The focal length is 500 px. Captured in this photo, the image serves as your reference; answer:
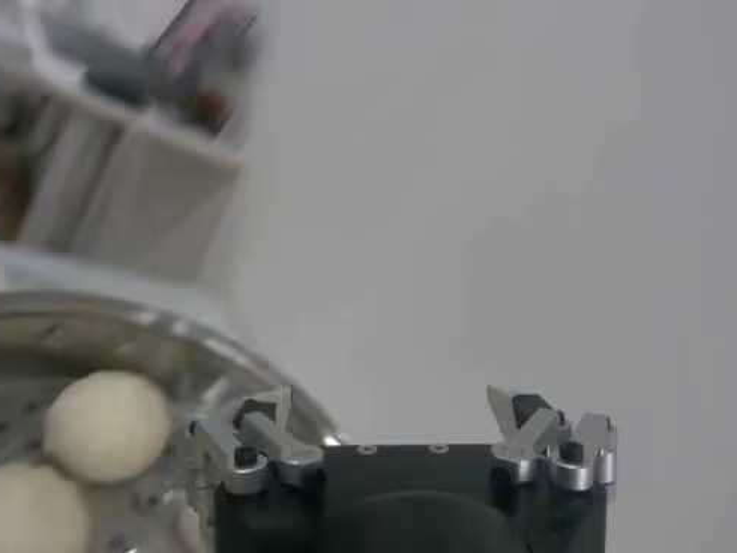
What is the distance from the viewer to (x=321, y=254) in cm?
77.2

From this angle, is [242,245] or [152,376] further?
[242,245]

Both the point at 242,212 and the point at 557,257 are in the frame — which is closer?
the point at 557,257

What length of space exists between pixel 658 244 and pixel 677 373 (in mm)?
120

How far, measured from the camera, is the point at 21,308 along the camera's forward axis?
304 mm

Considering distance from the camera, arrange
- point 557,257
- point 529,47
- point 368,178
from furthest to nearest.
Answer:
point 368,178, point 529,47, point 557,257

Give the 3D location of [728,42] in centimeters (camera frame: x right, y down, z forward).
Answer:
(33.5, -21.7, 46.0)

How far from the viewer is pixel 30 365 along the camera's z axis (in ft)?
1.10

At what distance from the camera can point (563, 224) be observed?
528mm

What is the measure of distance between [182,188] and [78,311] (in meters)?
0.87

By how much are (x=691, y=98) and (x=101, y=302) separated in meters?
0.55

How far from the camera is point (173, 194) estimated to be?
1170 mm

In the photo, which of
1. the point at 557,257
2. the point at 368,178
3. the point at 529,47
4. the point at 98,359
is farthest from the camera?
the point at 368,178

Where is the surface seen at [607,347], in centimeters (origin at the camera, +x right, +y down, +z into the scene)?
(23.0, 6.9, 47.4)

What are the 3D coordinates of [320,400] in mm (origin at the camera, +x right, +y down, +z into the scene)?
(-69, 179, 712)

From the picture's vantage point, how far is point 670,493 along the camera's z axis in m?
0.41

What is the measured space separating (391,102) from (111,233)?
85.9 centimetres

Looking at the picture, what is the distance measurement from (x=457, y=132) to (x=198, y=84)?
1.876 feet

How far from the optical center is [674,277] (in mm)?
449

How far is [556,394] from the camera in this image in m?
0.50

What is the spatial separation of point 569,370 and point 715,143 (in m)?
0.25

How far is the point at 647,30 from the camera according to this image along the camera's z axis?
20.08 inches
